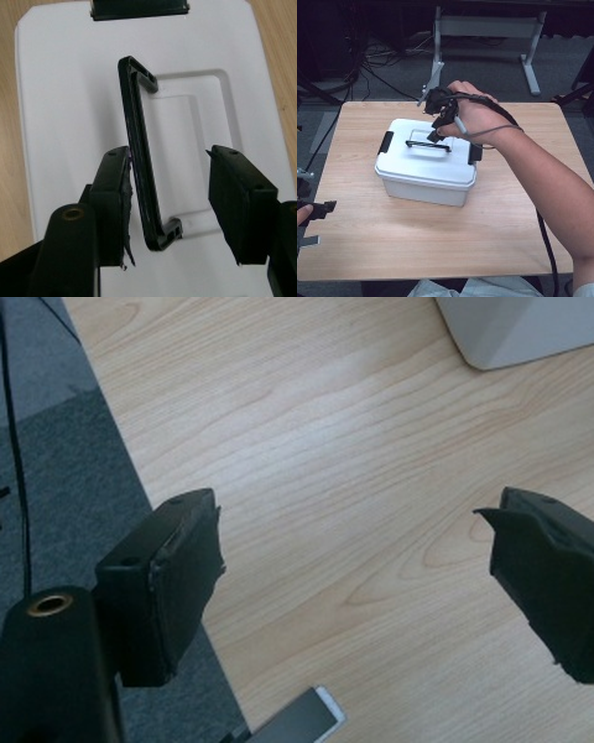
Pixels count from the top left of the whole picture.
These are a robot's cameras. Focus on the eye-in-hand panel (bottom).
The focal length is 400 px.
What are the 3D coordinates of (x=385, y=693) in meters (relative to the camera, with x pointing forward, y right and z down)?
(0.201, 0.045, 0.088)

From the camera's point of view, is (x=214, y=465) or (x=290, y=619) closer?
(x=290, y=619)

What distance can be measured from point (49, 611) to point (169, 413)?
0.194 metres

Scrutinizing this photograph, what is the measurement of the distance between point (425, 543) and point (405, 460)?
0.049 metres

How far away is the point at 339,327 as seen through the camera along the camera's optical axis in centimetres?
25.0

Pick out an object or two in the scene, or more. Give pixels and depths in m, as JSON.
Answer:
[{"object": "box", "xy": [565, 329], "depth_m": 0.203}]

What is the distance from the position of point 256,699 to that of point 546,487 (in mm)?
196

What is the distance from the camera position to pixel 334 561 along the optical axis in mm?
218

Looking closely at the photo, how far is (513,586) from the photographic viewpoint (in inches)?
3.60

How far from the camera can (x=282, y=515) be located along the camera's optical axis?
22.6cm

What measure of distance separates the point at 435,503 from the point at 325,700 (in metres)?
0.119

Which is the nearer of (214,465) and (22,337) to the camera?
(214,465)

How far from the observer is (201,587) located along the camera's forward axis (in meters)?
0.094

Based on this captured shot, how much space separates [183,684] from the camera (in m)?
0.854

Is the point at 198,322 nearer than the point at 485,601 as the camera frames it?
No

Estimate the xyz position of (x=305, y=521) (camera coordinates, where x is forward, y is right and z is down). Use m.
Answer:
(0.224, 0.005, 0.001)

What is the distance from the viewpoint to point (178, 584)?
8.2 cm

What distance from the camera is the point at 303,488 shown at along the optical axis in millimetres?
228
